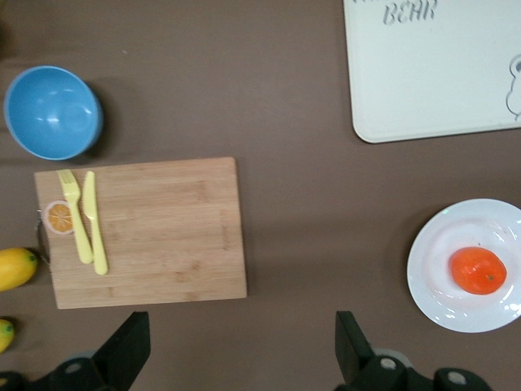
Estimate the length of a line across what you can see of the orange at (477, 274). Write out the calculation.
Real size ≈ 7.4 cm
Edge pixels: (477, 247), (477, 294)
Size in the image = 294 - 247 = 47 px
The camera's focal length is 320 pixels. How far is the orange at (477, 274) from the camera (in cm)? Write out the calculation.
Depth = focal length * real size / size in the image = 320 * 7.4 / 47 = 50.4 cm
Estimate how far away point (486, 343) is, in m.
0.552
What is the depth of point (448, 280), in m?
0.533
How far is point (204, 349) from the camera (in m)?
0.557
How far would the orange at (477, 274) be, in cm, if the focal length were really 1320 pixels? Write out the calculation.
Depth = focal length * real size / size in the image = 1320 * 7.4 / 47 = 207.8 cm
